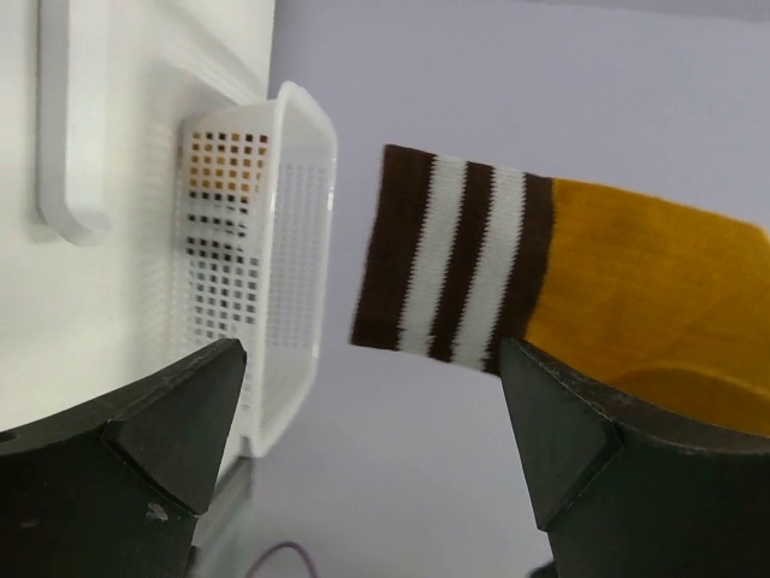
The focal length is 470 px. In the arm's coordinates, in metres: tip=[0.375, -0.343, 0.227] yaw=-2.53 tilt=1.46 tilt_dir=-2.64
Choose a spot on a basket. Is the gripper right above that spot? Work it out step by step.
Basket: at (255, 192)
Spot straight below the gripper: left of the picture
Error right in the picture ~ 0.212 m
Error up in the picture ~ -0.155 m
Picture right, in the arm's axes = (cos(yaw), sin(yaw)) = (cos(-2.53), sin(-2.53)) = (-0.819, -0.574)
Picture up, in the arm's axes = (-sin(yaw), cos(yaw)) = (0.574, -0.819)
Move = error right * picture right + error up * picture up = 0.212 * (-0.819, -0.574) + (-0.155) * (0.574, -0.819) = (-0.263, 0.005) m
New position = tip + move = (0.375, -0.343) + (-0.263, 0.005) = (0.112, -0.338) m
Distance to move = sqrt((-0.263)**2 + 0.005**2) = 0.263 m
Lined up (within 0.02 m)? 0.263 >= 0.02, so no
